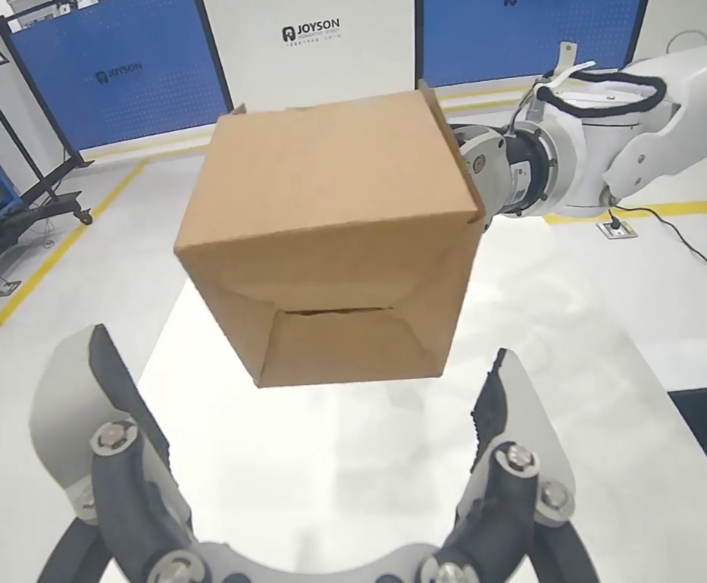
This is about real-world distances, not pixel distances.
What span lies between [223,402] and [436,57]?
3.164 m

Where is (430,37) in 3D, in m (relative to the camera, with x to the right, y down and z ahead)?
(0.537, -1.790, 2.776)

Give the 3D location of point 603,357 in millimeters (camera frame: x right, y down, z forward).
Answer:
(285, 75, 423)

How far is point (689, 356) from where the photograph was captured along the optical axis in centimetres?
70.6

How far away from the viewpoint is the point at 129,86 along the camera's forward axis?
9.404 ft

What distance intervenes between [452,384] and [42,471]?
51.18 inches

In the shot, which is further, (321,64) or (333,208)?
(321,64)

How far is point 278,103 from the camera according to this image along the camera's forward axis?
3044mm

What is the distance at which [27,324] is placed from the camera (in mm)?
1528

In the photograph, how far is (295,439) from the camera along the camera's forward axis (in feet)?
1.172

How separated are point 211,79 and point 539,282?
10.416 feet

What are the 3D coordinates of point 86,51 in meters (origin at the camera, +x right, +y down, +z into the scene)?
(-2.026, -1.854, 2.677)

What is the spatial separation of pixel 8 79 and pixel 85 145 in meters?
0.700

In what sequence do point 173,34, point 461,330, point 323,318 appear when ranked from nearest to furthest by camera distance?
1. point 323,318
2. point 461,330
3. point 173,34

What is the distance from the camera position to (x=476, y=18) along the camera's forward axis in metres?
2.701

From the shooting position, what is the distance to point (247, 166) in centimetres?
11.6

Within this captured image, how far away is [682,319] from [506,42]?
2413mm

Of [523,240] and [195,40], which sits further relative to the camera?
[195,40]

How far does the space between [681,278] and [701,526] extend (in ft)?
4.855

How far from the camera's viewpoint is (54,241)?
2153 millimetres

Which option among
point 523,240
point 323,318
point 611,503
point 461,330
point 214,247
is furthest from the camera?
point 523,240

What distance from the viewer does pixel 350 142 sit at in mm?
120

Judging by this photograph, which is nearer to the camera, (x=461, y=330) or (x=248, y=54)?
(x=461, y=330)
